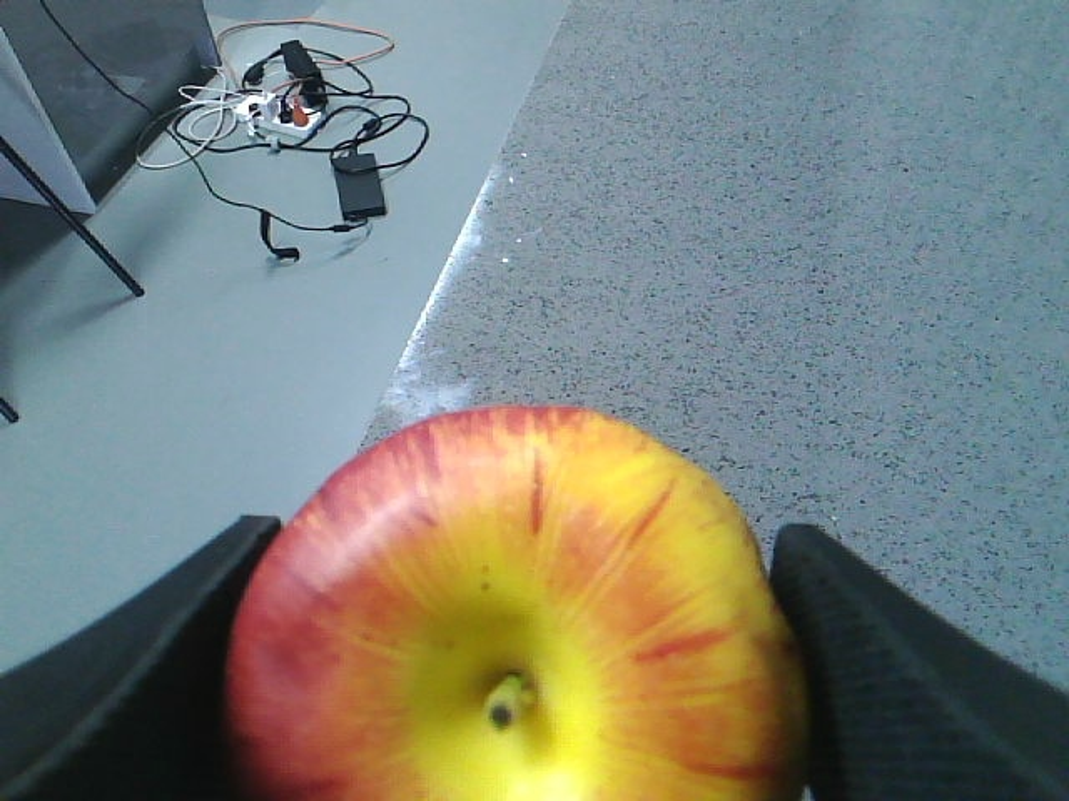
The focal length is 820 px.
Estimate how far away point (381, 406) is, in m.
0.497
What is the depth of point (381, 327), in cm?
169.1
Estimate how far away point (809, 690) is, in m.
0.098
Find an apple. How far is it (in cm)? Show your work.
Location: (518, 608)
Edge pixels: (241, 604), (775, 604)
Apparent span = 775 - 241 = 534 px
Real span ~ 6.3 cm
Depth = focal length * real span / apparent span = 820 * 6.3 / 534 = 9.7 cm
